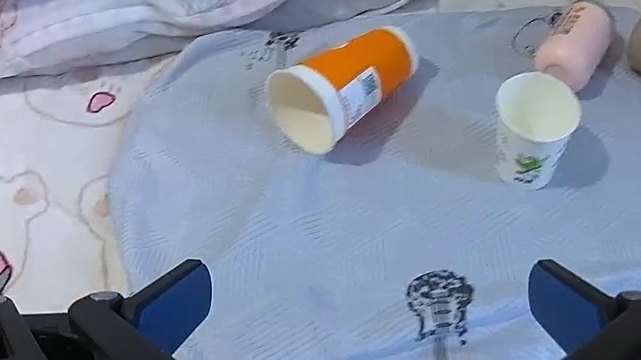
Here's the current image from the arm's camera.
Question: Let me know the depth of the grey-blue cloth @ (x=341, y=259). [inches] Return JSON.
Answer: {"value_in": 15.5}

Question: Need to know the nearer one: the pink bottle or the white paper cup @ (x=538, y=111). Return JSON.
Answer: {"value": "white paper cup"}

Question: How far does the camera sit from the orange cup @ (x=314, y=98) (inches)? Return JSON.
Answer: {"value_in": 17.0}

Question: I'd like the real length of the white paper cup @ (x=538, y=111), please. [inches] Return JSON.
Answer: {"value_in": 3.8}

